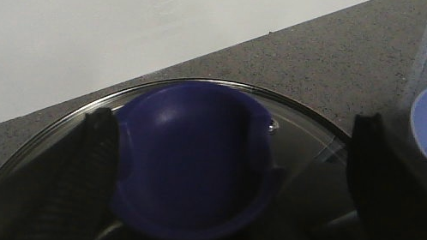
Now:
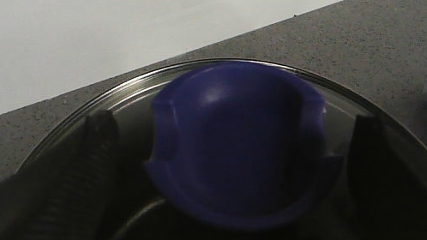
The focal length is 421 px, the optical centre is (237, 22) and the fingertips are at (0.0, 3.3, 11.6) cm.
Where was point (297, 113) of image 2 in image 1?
[245, 130]
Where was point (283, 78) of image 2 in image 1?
[234, 97]
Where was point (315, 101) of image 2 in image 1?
[262, 118]
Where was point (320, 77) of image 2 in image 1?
[279, 93]
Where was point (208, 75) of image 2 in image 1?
[163, 96]
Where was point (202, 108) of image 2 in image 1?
[156, 128]
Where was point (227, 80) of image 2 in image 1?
[181, 100]
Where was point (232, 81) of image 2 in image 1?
[186, 101]
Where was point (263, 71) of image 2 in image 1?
[216, 91]
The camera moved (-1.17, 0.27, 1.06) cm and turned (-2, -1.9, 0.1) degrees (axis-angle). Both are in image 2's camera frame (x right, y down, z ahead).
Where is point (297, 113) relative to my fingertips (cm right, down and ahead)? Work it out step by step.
Same point in image 1: (245, 130)
Lens distortion: small
With the camera's turn undone = (245, 130) rotated by (2, 1.9, -0.1) degrees = (259, 115)
Disparity in x = 259 - 297 = -38 px
Pixels from centre = 259 - 237 = 22 px
Depth = (focal length · move right - pixels from centre · move ahead) / disparity = (421 · (-1.17) - 22 · 1.06) / (-38) = (-492.57 - 23.32) / (-38) = -515.89 / (-38) = 13.6 cm
Right of the camera = (x - centre x) · depth / focal length = (297 - 237) · 13.6 / 421 = 1.9 cm
Down from the camera = (y - centre y) · depth / focal length = (113 - 22) · 13.6 / 421 = 2.9 cm
From the fingertips = (right, down, depth) - fingertips = (1.9, 2.9, 13.6) - (0.0, 3.3, 11.6) = (1.9, -0.4, 2.0) cm
If I closed now, would that point be between the fingertips? no
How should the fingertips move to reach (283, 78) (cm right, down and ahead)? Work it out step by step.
Same point in image 1: (234, 97)
Lens distortion: small
With the camera's turn undone = (234, 97) rotated by (2, 1.9, -0.1) degrees = (248, 82)
Disparity in x = 248 - 283 = -35 px
Pixels from centre = 248 - 237 = 11 px
Depth = (focal length · move right - pixels from centre · move ahead) / disparity = (421 · (-1.17) - 11 · 1.06) / (-35) = (-492.57 - 11.66) / (-35) = -504.23 / (-35) = 14.4 cm
Right of the camera = (x - centre x) · depth / focal length = (283 - 237) · 14.4 / 421 = 1.6 cm
Down from the camera = (y - centre y) · depth / focal length = (78 - 22) · 14.4 / 421 = 1.9 cm
From the fingertips = (right, down, depth) - fingertips = (1.6, 1.9, 14.4) - (0.0, 3.3, 11.6) = (1.6, -1.4, 2.8) cm
If I closed now, would that point be between the fingertips? no
